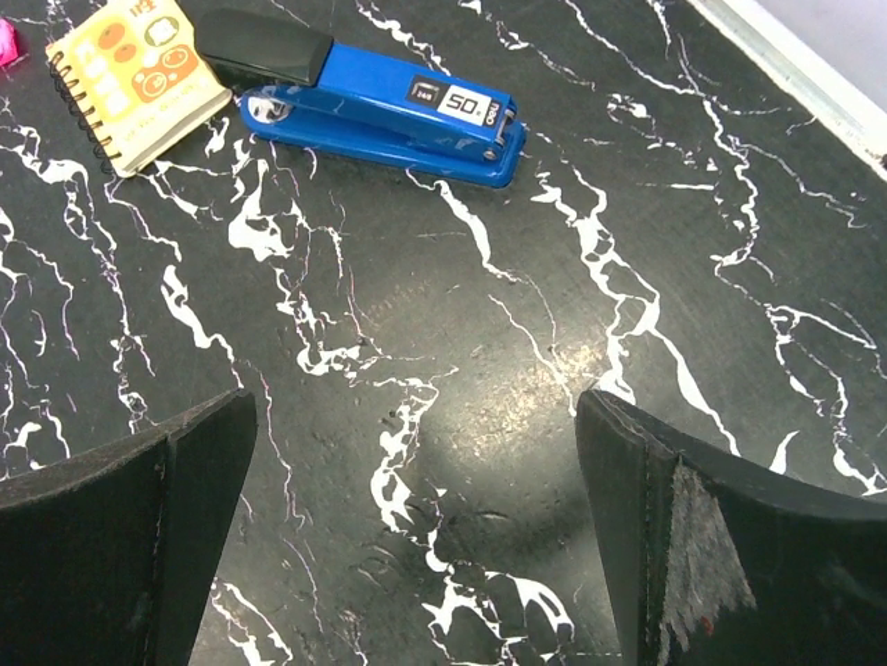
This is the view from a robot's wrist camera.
The direction the orange notebook must move sideways to be horizontally centred in the image is right.
For the blue stapler to get to the orange notebook, it must be dragged across the image to the left.
